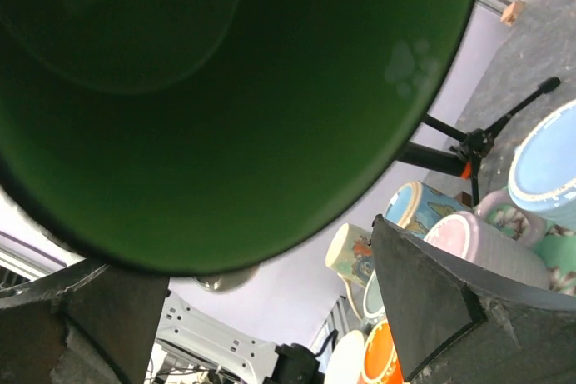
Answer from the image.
In the image, the sideways direction toward the handle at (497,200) for the gripper is right.
The direction the mug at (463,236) must move sideways to be horizontally centred in the image is left.
